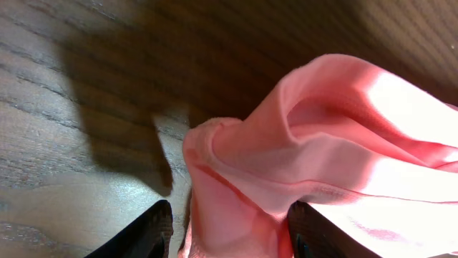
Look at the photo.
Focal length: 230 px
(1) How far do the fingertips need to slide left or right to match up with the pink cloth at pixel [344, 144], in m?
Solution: I'd say 0.049 m to the right.
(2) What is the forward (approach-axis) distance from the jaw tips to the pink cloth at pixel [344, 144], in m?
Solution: Around 0.014 m to go.
